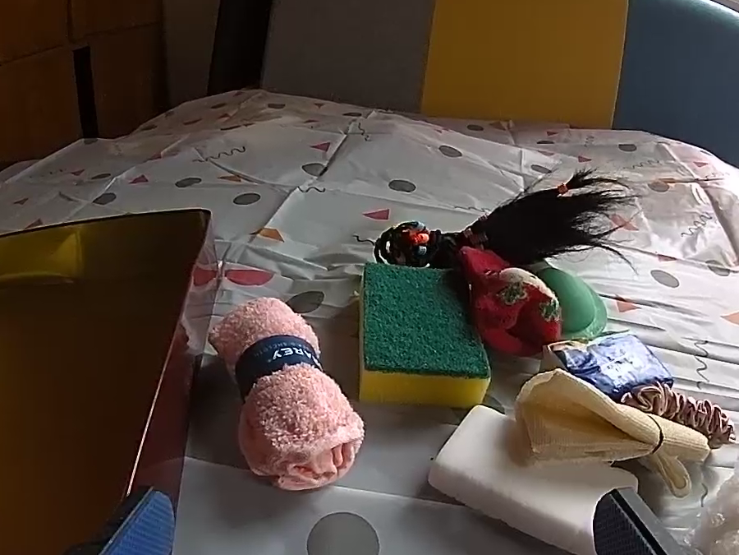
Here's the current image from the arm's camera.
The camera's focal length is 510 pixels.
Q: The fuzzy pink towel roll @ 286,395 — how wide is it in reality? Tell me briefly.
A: 46 millimeters wide.
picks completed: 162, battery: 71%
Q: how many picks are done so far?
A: 162 picks
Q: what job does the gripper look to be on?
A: Probably picking up the small items on the table and putting them in the bin, though nothing is being held yet.
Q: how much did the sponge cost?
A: Can't tell, the photo doesn't show its price.
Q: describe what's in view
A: A table with a shiny patterned cover holds a rolled pink cloth, a green and yellow sponge, a white block, a red cloth item, some black hair-like strands and other small items, with an open bin on the left.
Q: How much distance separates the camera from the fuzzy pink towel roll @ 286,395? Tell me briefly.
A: Maybe 222 millimeters.
